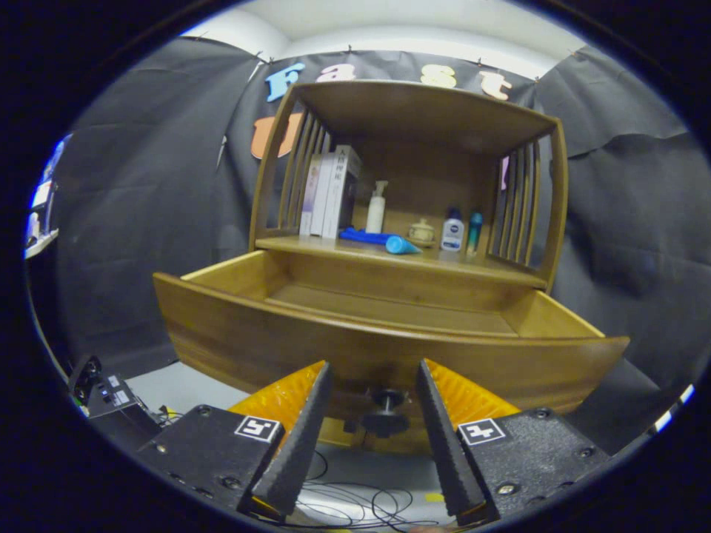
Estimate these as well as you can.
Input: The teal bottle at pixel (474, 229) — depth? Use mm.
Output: Around 532 millimeters
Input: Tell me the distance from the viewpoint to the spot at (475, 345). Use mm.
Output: Around 120 millimeters
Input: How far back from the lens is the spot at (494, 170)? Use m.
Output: Around 0.508 meters
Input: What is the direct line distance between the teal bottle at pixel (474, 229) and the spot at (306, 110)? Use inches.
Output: Around 20.3 inches
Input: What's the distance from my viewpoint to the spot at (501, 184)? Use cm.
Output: Around 50.0 centimeters
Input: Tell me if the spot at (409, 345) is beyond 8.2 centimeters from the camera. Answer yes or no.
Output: Yes
